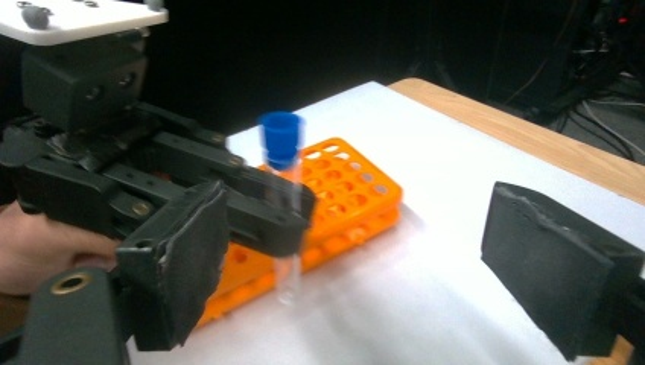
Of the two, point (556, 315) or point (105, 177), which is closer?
point (556, 315)

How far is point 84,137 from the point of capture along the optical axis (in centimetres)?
15.3

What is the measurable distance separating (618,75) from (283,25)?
170.9 centimetres

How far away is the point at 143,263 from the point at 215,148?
0.127 m

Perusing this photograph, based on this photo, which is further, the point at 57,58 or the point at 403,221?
the point at 403,221

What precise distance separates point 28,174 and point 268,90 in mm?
1055

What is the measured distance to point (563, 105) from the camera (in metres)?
1.486

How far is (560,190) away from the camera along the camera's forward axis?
343 mm

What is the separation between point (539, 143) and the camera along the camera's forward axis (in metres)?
0.440

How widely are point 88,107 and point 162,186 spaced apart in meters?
0.053

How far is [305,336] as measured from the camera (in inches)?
10.16

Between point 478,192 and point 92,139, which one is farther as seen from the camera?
point 478,192

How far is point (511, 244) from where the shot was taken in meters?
0.077

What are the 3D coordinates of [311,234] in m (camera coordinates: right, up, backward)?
(-0.009, -0.044, -0.273)

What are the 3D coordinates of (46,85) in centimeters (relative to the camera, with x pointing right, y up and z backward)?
(-11.5, 4.0, -13.7)

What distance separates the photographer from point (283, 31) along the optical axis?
1.091 meters

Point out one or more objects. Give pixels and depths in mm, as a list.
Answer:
- orange rack [343,189]: 323 mm
- tube [285,187]: 144 mm

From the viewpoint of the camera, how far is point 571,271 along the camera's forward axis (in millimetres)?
62
